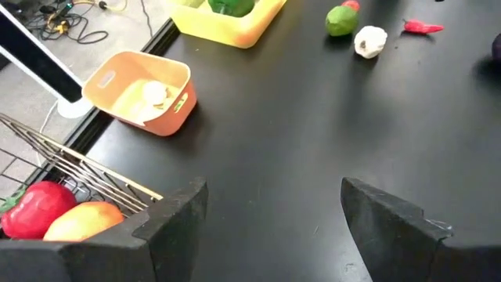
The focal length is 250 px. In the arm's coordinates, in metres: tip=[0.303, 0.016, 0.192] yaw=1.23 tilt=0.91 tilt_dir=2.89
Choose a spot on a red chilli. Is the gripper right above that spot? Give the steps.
Red chilli: at (415, 27)
Spot straight below the gripper: (283, 255)
Offset right in the image ≈ 0.228 m
Offset up in the image ≈ 0.326 m
Image right, in the arm's axes = (cos(yaw), sin(yaw)) = (cos(1.23), sin(1.23)) = (0.334, 0.942)
Image up, in the arm's axes = (-sin(yaw), cos(yaw)) = (-0.942, 0.334)
Move = offset right × image right + offset up × image up = 0.228 × (0.334, 0.942) + 0.326 × (-0.942, 0.334) = (-0.231, 0.324) m
Goal = tip + move = (0.303, 0.016) + (-0.231, 0.324) = (0.072, 0.340) m
Length of the move = √((-0.231)² + 0.324²) = 0.398 m
Lined up (within 0.02 m)? 0.398 ≥ 0.02, so no
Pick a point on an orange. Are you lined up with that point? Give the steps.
Orange: at (92, 216)
Spot straight below the gripper: (283, 255)
Offset right in the image ≈ -0.198 m
Offset up in the image ≈ 0.032 m
Image right, in the arm's axes = (cos(yaw), sin(yaw)) = (cos(1.23), sin(1.23)) = (0.334, 0.942)
Image up, in the arm's axes = (-sin(yaw), cos(yaw)) = (-0.942, 0.334)
Move = offset right × image right + offset up × image up = -0.198 × (0.334, 0.942) + 0.032 × (-0.942, 0.334) = (-0.096, -0.176) m
Goal = tip + move = (0.303, 0.016) + (-0.096, -0.176) = (0.207, -0.160) m
Length of the move = √((-0.096)² + (-0.176)²) = 0.200 m
Lined up (within 0.02 m)? 0.200 ≥ 0.02, so no
